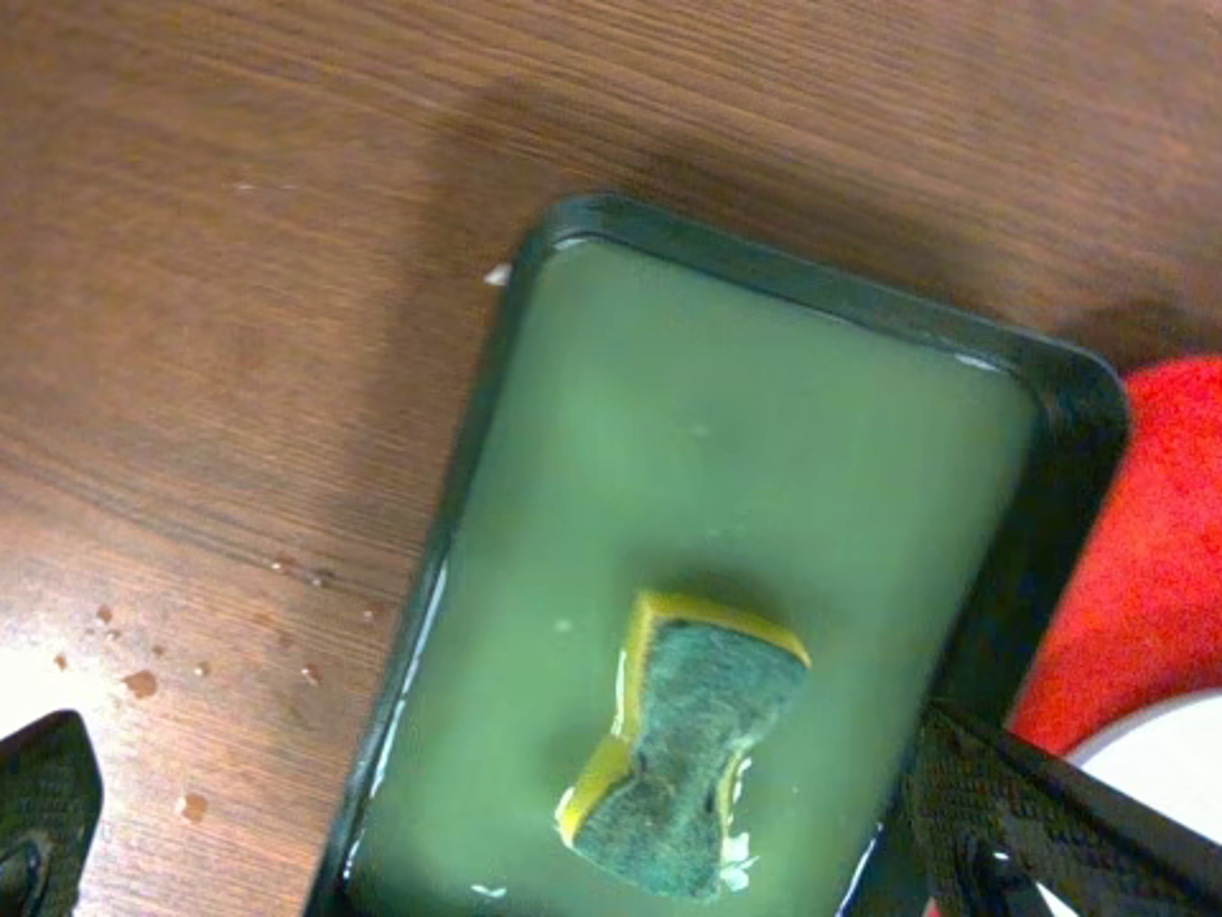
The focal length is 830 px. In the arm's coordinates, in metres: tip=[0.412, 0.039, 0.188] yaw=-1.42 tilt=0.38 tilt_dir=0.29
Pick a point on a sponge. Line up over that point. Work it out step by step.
Sponge: at (714, 663)
Where the gripper would land: (536, 515)
Offset right in the picture ≈ 0.057 m
Offset up in the picture ≈ -0.043 m
Picture right, in the arm's axes = (cos(yaw), sin(yaw)) = (cos(-1.42), sin(-1.42)) = (0.150, -0.989)
Picture up, in the arm's axes = (-sin(yaw), cos(yaw)) = (0.989, 0.150)
Move = offset right * picture right + offset up * picture up = 0.057 * (0.150, -0.989) + (-0.043) * (0.989, 0.150) = (-0.034, -0.063) m
Target = tip + move = (0.412, 0.039) + (-0.034, -0.063) = (0.378, -0.024) m
Length of the move = sqrt((-0.034)^2 + (-0.063)^2) = 0.072 m
Lined up already (within 0.02 m)? 0.072 >= 0.02, so no
